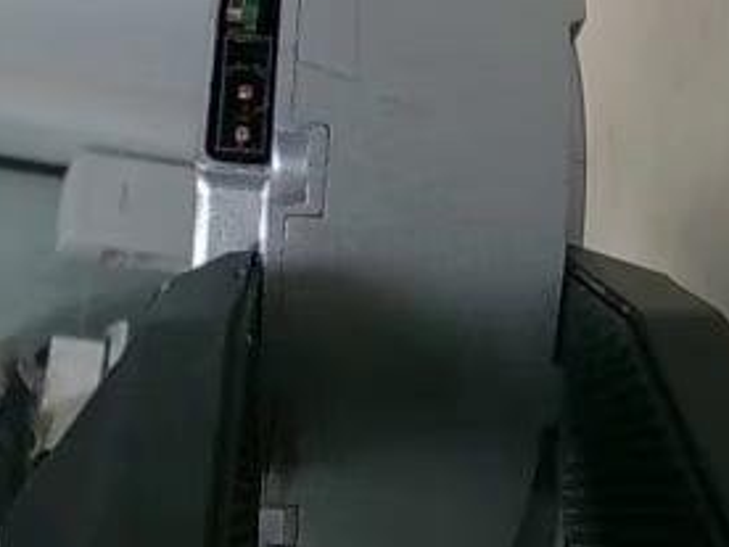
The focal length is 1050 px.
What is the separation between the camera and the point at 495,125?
0.304 feet

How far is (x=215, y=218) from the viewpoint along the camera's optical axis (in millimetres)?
111

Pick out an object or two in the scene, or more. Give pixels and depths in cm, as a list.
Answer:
- thick silvery-grey round assembly (429, 220): 9.1 cm

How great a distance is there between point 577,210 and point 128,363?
0.04 m

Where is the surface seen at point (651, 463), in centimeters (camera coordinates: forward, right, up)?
(7.4, 1.9, -1.3)

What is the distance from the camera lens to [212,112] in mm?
111

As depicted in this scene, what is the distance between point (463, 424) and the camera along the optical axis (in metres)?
0.10

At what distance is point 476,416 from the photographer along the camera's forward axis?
9.5 cm

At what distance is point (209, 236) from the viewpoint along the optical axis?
0.11 m

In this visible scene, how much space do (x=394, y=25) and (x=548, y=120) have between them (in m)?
0.02

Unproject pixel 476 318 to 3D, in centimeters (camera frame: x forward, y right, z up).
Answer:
(9.2, 1.0, -0.4)

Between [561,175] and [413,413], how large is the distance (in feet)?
0.08

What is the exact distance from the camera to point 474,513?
10.1 cm

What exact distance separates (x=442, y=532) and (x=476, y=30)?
1.84 inches

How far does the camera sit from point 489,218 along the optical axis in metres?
0.09
